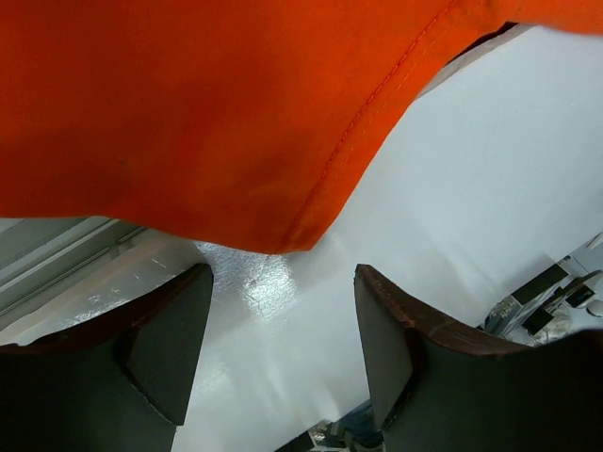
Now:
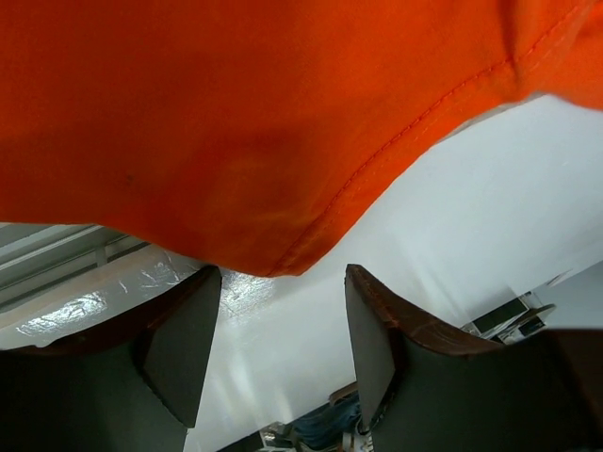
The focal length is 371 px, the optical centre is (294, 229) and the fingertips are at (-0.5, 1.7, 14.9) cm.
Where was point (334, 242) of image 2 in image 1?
[338, 209]
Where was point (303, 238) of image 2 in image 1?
[306, 209]
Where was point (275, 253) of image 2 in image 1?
[279, 227]
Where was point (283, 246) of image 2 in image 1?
[286, 219]
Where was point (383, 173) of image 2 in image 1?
[374, 130]
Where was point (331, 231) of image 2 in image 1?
[332, 198]
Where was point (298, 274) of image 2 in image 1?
[308, 248]
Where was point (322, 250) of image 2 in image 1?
[327, 219]
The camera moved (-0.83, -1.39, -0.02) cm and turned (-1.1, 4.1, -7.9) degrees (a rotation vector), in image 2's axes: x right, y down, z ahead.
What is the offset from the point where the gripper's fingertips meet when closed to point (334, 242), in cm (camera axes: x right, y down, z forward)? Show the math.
Same point in image 1: (338, 209)
Lens distortion: small
Without the rotation = (338, 209) rotated by (1.1, -4.1, 7.9) degrees = (314, 206)
Parallax in y = 206 − 242 = -36 px
Pixels from centre = 206 − 229 = -23 px
Depth = (focal length × move down − pixels from centre × move ahead) ÷ parallax = (371 × (-1.39) − (-23) × (-0.02)) ÷ (-36) = (-515.69 − 0.46) ÷ (-36) = -516.15 ÷ (-36) = 14.3 cm
Right of the camera = (x − centre x) × depth ÷ focal length = (334 − 294) × 14.3 ÷ 371 = 1.5 cm
Down from the camera = (y − centre y) × depth ÷ focal length = (242 − 229) × 14.3 ÷ 371 = 0.5 cm
From the fingertips = (right, down, depth) − fingertips = (1.5, 0.5, 14.3) − (-0.5, 1.7, 14.9) = (2.0, -1.2, -0.6) cm
Between the fingers? maybe
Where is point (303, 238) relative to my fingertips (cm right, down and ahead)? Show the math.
Same point in image 1: (306, 209)
Lens distortion: small
Without the rotation = (306, 209) rotated by (1.1, -4.1, 7.9) degrees = (283, 202)
Parallax in y = 202 − 238 = -36 px
Pixels from centre = 202 − 229 = -27 px
Depth = (focal length × move down − pixels from centre × move ahead) ÷ parallax = (371 × (-1.39) − (-27) × (-0.02)) ÷ (-36) = (-515.69 − 0.54) ÷ (-36) = -516.23 ÷ (-36) = 14.3 cm
Right of the camera = (x − centre x) × depth ÷ focal length = (303 − 294) × 14.3 ÷ 371 = 0.3 cm
Down from the camera = (y − centre y) × depth ÷ focal length = (238 − 229) × 14.3 ÷ 371 = 0.3 cm
From the fingertips = (right, down, depth) − fingertips = (0.3, 0.3, 14.3) − (-0.5, 1.7, 14.9) = (0.8, -1.4, -0.6) cm
Between the fingers? maybe
